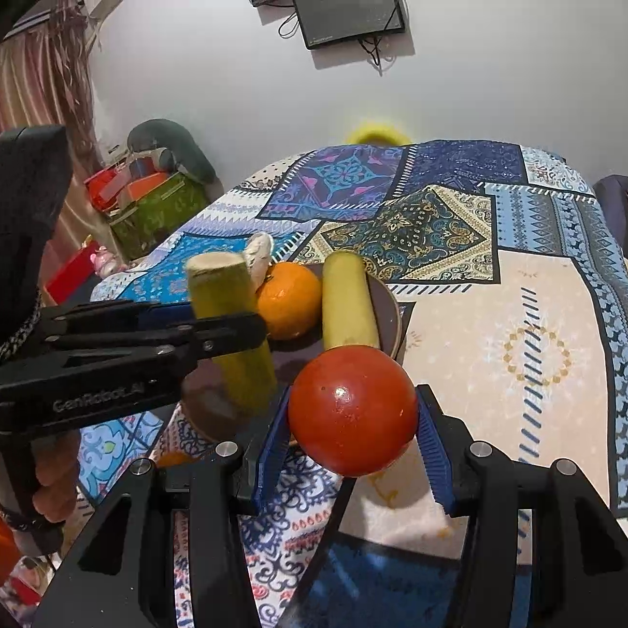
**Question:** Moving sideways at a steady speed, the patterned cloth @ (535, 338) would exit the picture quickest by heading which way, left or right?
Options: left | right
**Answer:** right

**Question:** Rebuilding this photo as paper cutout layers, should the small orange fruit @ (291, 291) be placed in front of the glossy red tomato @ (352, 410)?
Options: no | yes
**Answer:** no

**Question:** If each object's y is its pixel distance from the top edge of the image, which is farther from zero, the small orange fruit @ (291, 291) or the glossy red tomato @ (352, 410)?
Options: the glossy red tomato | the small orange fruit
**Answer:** the glossy red tomato

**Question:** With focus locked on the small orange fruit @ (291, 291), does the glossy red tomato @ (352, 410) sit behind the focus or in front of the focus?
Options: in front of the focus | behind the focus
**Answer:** in front of the focus

